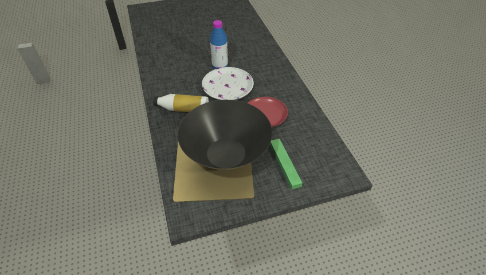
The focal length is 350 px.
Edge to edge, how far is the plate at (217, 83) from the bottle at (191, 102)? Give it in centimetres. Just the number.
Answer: 2.5
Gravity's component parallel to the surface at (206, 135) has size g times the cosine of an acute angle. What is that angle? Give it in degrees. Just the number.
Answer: 40
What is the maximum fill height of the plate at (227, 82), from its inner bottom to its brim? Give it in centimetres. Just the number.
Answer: 1.6
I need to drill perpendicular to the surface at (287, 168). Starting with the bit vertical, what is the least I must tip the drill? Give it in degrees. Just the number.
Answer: 1
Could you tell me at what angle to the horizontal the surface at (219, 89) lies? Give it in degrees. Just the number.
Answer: 0
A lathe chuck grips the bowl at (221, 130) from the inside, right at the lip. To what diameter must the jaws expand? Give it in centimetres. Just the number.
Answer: 25.3
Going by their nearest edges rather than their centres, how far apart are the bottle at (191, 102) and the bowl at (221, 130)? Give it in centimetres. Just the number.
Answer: 7.0
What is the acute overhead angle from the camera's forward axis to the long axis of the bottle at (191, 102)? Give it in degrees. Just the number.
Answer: 83
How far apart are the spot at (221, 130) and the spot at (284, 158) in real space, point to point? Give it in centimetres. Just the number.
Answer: 20.8
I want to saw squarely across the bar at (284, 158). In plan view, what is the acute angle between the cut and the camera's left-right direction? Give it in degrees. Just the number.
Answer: 18
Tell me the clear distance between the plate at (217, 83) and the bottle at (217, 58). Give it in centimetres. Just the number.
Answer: 0.7
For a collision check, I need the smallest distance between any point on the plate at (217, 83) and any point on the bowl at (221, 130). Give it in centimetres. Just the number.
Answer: 11.8
